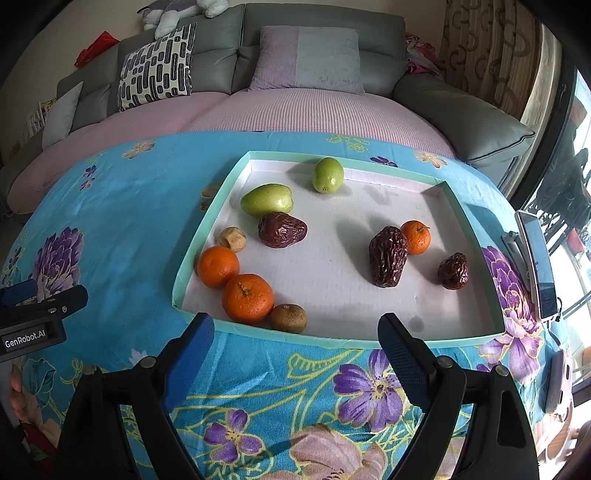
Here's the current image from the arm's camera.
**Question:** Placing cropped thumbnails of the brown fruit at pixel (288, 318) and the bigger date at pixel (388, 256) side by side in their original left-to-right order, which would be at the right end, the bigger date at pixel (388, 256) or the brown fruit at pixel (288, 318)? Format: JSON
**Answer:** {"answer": "the bigger date"}

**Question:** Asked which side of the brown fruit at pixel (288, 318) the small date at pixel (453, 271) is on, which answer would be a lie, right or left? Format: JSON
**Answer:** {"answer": "left"}

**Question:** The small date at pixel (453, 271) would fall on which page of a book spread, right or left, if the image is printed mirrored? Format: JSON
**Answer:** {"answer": "left"}

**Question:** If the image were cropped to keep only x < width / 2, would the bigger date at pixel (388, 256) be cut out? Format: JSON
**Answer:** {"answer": "yes"}

